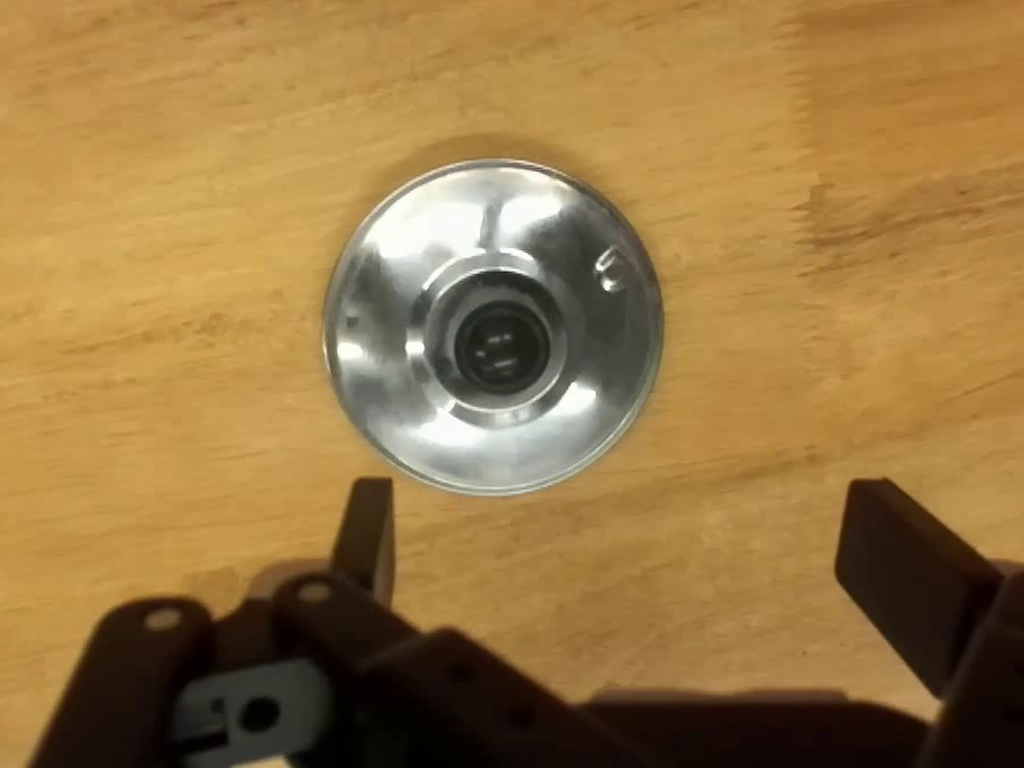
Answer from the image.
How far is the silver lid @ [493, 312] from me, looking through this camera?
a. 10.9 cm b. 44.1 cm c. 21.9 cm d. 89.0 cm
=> c. 21.9 cm
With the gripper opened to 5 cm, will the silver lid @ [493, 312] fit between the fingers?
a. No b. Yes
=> a. No
